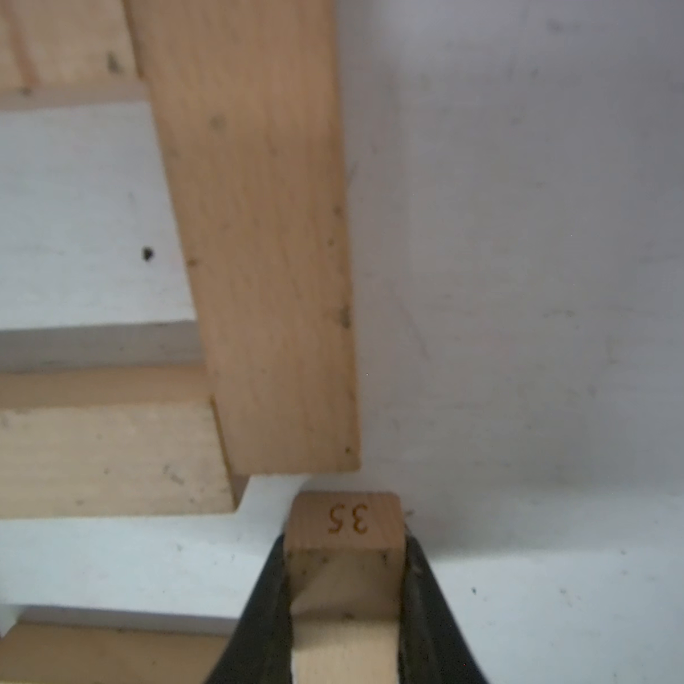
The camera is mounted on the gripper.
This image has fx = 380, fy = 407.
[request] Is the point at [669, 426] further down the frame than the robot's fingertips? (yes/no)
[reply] no
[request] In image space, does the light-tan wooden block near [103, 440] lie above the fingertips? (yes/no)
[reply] yes
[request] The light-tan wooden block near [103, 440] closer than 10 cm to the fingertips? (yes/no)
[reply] yes
